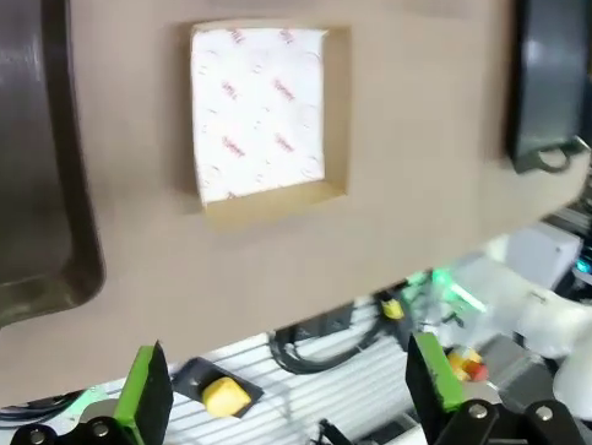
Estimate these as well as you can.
From where this photo was taken, how far away is the spot at pixel (412, 147)? [inches] Leave out the unit.
=> 17.8
Which is at less depth: the spot at pixel (218, 31) or the spot at pixel (79, 443)?
=> spot at pixel (79, 443)
Estimate how far from the lens the spot at pixel (517, 60) is. [inches] Leave out the unit.
=> 19.9
How far apart are the spot at pixel (218, 31) and the spot at pixel (234, 66) in real space, point to point? [inches] Leave out the unit.
=> 1.2
